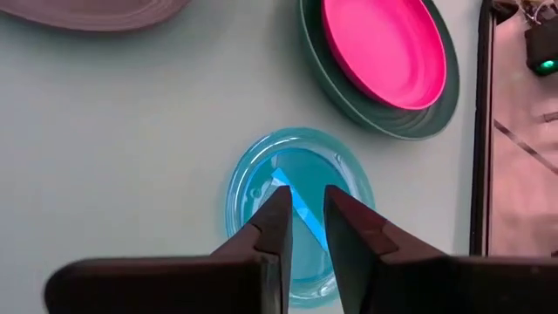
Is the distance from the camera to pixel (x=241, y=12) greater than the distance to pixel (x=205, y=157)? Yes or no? yes
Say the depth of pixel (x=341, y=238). Maybe 8.4 cm.
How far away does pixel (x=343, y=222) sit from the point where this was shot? 8.1 cm, roughly.
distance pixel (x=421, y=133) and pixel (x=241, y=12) Best guess: 23.6 cm.
